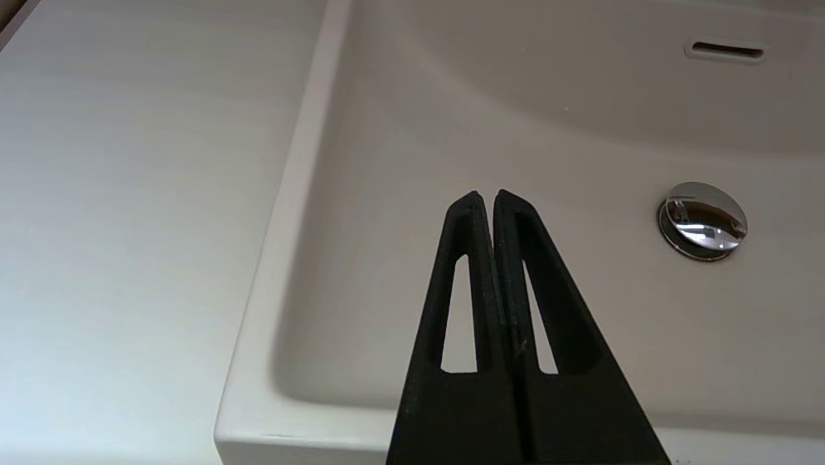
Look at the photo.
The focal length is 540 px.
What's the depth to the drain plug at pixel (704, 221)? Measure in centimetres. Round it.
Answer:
About 40 cm.
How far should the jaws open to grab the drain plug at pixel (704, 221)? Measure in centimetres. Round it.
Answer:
About 6 cm.
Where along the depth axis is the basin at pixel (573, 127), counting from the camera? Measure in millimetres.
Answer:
About 437 mm.
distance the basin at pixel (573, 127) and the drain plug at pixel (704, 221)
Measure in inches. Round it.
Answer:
About 5 in.
